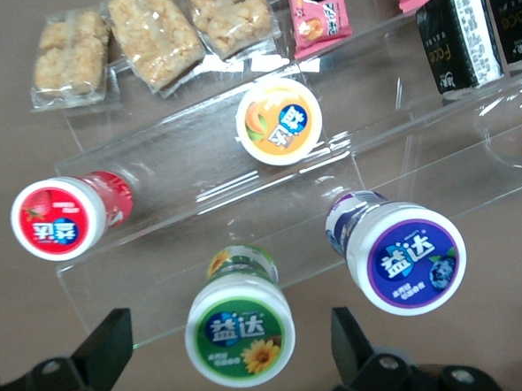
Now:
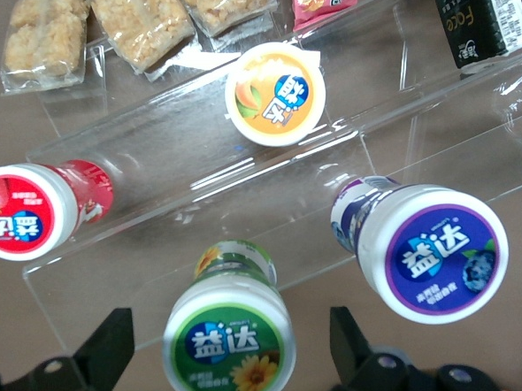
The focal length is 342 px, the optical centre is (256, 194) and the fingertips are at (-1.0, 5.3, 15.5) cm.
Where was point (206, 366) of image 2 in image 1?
[222, 348]
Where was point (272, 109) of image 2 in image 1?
[276, 134]
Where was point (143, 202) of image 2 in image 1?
[159, 208]
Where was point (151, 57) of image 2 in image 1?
[166, 78]
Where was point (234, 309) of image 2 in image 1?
[245, 302]
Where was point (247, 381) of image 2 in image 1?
[255, 361]
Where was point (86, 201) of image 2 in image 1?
[111, 208]
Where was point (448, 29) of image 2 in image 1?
[431, 60]
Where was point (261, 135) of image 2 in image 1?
[266, 156]
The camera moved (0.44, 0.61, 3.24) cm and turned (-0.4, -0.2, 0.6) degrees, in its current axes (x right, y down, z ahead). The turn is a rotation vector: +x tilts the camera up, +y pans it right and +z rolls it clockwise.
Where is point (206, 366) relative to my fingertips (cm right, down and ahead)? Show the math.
Same point in image 1: (222, 348)
Lens distortion: small
With the camera's turn undone = (222, 348) rotated by (0.4, 0.2, -0.6) degrees = (225, 345)
Shift in y = 345 - 366 = -21 px
Pixels from centre = 345 - 194 = 151 px
Depth = (focal length · move down - pixels from centre · move ahead) / shift = (342 · 0.61 - 151 · 3.24) / (-21) = (208.62 - 489.24) / (-21) = -280.62 / (-21) = 13.4 cm
Right of the camera = (x - centre x) · depth / focal length = (206 - 256) · 13.4 / 342 = -2.0 cm
Down from the camera = (y - centre y) · depth / focal length = (366 - 194) · 13.4 / 342 = 6.7 cm
Offset = (right, down, depth) - fingertips = (-2.0, 6.7, 13.4) - (-1.0, 5.3, 15.5) = (-1.0, 1.4, -2.1) cm
Is that point where the fingertips would close? maybe
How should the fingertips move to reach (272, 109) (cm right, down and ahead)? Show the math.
Same point in image 1: (276, 134)
Lens distortion: small
With the camera's turn undone = (276, 134) rotated by (0.4, 0.2, -0.6) degrees = (277, 131)
Shift in y = 131 - 109 = 22 px
Pixels from centre = 131 - 194 = -63 px
Depth = (focal length · move down - pixels from centre · move ahead) / shift = (342 · 0.61 - (-63) · 3.24) / 22 = (208.62 - (-204.12)) / 22 = 412.74 / 22 = 18.8 cm
Right of the camera = (x - centre x) · depth / focal length = (272 - 256) · 18.8 / 342 = 0.9 cm
Down from the camera = (y - centre y) · depth / focal length = (109 - 194) · 18.8 / 342 = -4.7 cm
Offset = (right, down, depth) - fingertips = (0.9, -4.7, 18.8) - (-1.0, 5.3, 15.5) = (1.9, -10.0, 3.3) cm
Is that point where the fingertips would close? no
